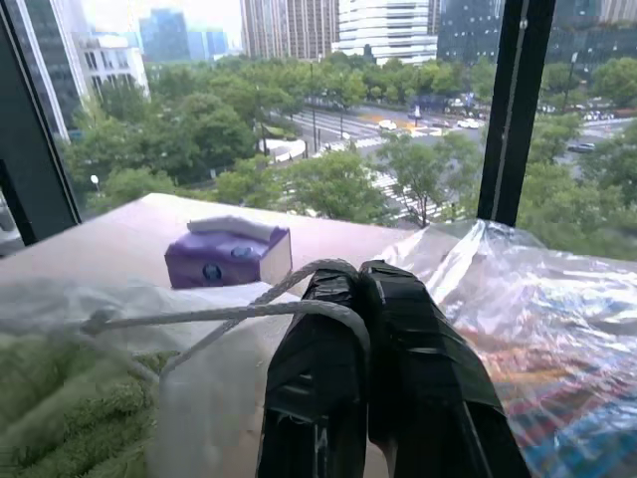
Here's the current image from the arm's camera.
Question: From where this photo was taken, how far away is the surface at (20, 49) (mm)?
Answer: 930 mm

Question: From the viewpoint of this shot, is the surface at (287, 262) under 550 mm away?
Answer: yes

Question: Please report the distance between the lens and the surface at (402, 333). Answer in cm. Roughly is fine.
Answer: 6 cm

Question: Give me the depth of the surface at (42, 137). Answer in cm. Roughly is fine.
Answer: 97 cm

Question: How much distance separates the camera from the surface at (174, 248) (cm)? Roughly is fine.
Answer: 36 cm

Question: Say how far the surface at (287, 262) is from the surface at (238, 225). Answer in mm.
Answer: 59 mm

